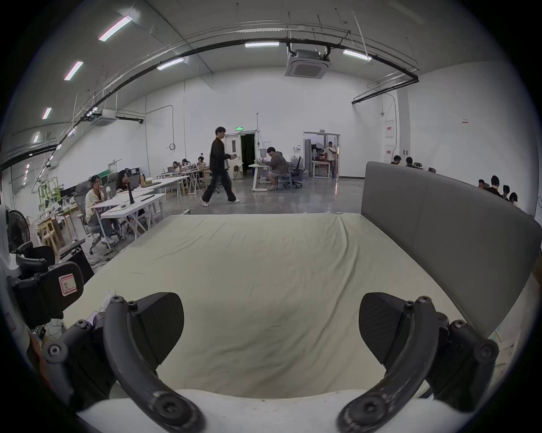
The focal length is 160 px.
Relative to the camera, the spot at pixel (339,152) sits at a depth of 653.3 cm.
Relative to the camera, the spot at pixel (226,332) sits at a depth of 43.7 cm.
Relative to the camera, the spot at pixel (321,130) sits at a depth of 621.0 cm.
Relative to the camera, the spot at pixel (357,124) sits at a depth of 595.3 cm.
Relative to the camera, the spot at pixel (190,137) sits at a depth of 634.4 cm.
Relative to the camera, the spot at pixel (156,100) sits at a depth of 546.7 cm.
